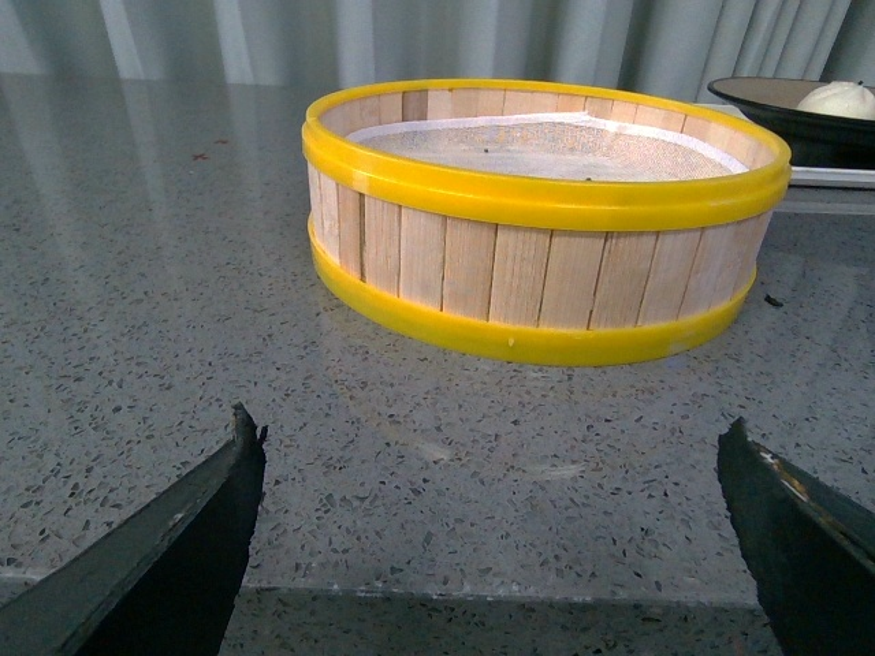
Quick check: fingertips to the yellow-rimmed steamer basket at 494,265, along the approach axis, how far? Use centimeters.
=> Around 9.2 centimeters.
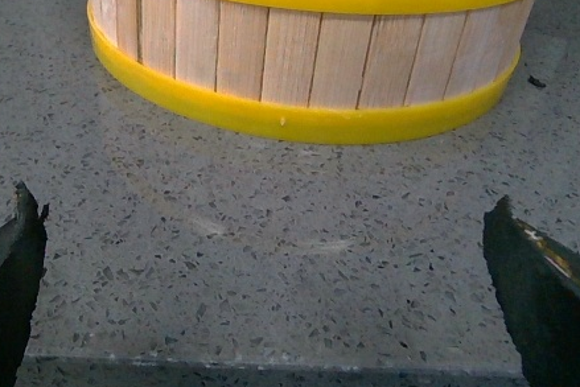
Quick check: fingertips to the yellow-rimmed steamer basket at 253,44, along the approach axis, how far? Use centimeters.
=> Around 9.4 centimeters.
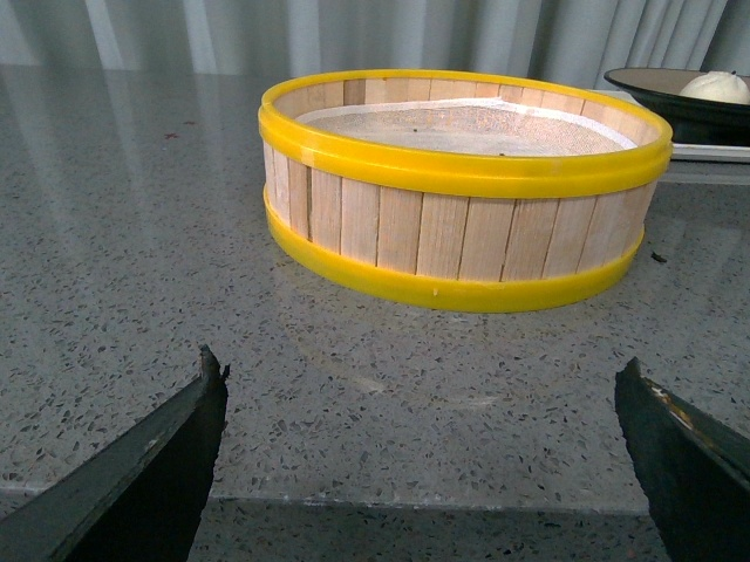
Quick check: fingertips to the plate at 701,122, along the approach axis, how far? Use centimeters.
=> Around 31.6 centimeters.
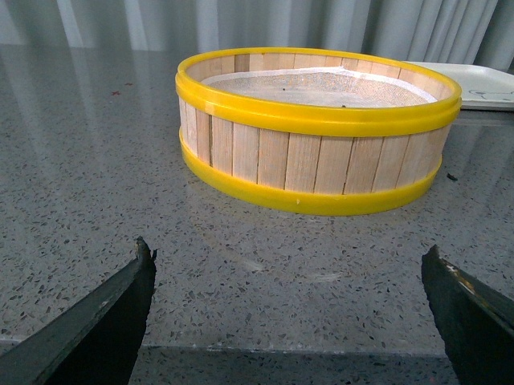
Quick check: fingertips to the yellow-rimmed steamer basket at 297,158, along the approach axis, how far? Use centimeters.
=> Around 9.1 centimeters.
